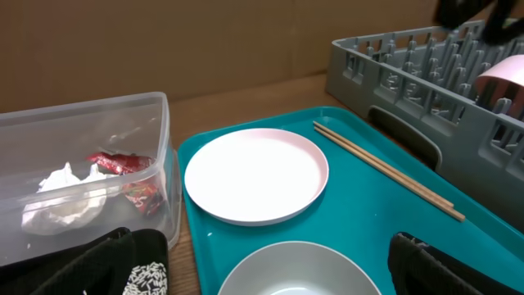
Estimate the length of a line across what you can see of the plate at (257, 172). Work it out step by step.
True size ~ 18.1 cm
Edges: (185, 177), (327, 177)
Size in pixels = 327 - 185 = 142 px
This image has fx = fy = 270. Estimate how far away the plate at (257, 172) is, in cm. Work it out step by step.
Depth = focal length * true size / size in pixels = 270 * 18.1 / 142 = 34.4 cm
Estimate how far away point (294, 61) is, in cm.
63.8
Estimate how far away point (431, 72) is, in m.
0.557
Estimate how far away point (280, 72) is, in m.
0.641
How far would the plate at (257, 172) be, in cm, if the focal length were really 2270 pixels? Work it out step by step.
Depth = focal length * true size / size in pixels = 2270 * 18.1 / 142 = 289.3 cm
